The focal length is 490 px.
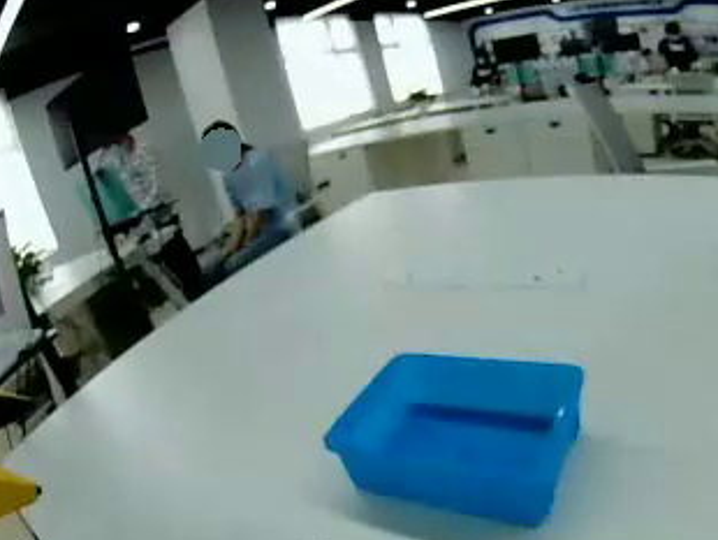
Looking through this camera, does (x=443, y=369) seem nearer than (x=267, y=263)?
Yes

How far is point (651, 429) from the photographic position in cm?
30.8

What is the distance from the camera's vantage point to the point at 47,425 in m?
0.68

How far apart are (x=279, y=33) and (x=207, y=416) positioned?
554.8 centimetres

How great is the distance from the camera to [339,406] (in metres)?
0.47

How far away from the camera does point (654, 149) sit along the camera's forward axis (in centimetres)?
380.3

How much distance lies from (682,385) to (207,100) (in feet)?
14.29

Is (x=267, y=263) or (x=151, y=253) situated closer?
(x=267, y=263)

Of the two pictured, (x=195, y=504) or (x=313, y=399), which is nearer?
(x=195, y=504)

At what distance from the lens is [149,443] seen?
51.7 cm

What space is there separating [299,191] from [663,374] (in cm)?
222.2

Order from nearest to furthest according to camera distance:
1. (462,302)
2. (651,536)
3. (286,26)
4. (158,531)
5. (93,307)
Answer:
(651,536) < (158,531) < (462,302) < (93,307) < (286,26)

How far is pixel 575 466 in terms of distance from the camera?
303 mm

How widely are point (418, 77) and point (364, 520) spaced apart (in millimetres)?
6646

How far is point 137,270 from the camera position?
8.107 feet

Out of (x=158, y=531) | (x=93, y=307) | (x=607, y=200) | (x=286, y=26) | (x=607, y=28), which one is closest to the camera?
(x=158, y=531)

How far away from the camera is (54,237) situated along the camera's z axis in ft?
12.74

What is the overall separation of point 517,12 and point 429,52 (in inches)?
52.35

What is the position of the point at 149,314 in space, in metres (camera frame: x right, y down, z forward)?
(-1.161, 0.195, 2.529)

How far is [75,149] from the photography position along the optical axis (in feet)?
5.53

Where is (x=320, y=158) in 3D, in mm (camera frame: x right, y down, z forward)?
(-292, -809, 3502)

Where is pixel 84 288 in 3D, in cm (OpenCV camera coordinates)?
(-123.5, 2.4, 195.7)

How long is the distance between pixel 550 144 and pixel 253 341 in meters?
2.36
